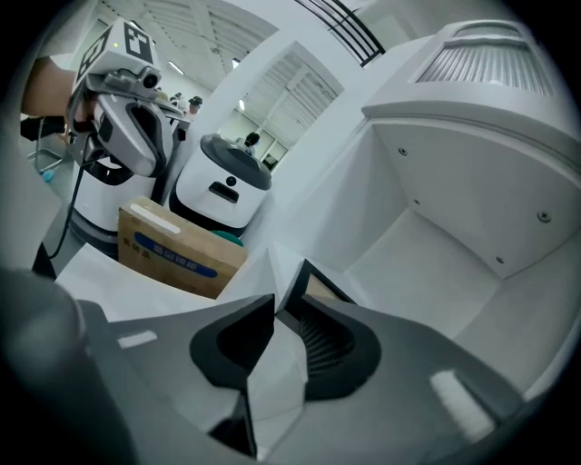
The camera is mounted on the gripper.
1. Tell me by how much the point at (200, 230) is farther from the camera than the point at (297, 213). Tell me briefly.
Close to 41.2 cm.
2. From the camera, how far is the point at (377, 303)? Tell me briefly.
Depth: 26.9 cm.
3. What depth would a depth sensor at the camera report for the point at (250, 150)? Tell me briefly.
Maybe 72.3 cm.
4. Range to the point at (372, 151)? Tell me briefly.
Around 18.4 cm.
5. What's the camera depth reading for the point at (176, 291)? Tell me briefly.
It's roughly 28.3 cm from the lens.
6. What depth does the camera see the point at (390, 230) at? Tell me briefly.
I'd say 30.0 cm.
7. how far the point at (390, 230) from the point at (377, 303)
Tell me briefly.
18.1 cm
